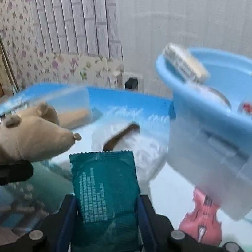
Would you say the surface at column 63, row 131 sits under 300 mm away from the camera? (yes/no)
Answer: Yes.
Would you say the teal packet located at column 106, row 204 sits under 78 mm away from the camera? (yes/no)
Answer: No.
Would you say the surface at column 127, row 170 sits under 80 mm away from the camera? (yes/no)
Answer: No.
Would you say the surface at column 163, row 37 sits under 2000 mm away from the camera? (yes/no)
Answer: Yes.
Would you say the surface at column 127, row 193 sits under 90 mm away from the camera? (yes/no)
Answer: No.
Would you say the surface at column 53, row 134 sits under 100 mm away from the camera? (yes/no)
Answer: No.
